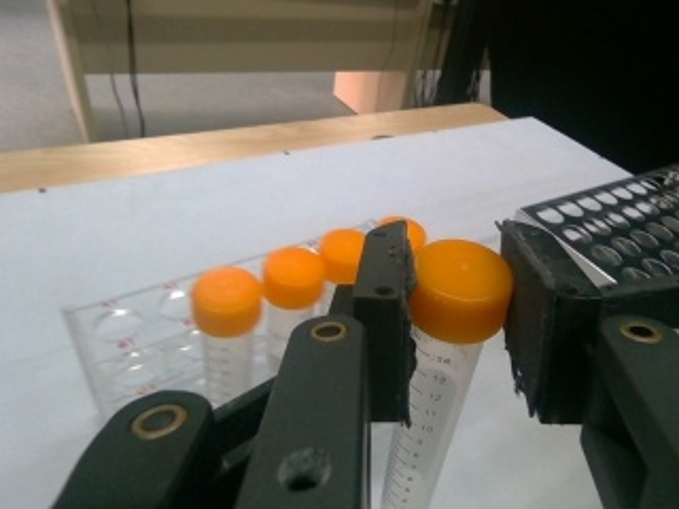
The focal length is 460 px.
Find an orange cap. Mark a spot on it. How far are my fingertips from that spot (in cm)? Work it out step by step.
Where the fingertips would meet: at (446, 285), depth ≈ 11.4 cm
Orange cap: at (465, 281), depth ≈ 9.9 cm
Forward = object depth - fingertip depth = 9.9 - 11.4 = -1.5 cm
Right of the fingertips ≈ 0.3 cm
Down from the fingertips ≈ -0.2 cm
Distance = √(forward² + right² + down²) = √((-1.5)² + 0.3² + (-0.2)²) = 1.5 cm
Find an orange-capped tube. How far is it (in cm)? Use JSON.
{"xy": [228, 293], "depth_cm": 14.0}
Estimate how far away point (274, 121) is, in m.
2.02
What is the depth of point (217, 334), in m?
0.14
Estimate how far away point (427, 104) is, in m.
1.91
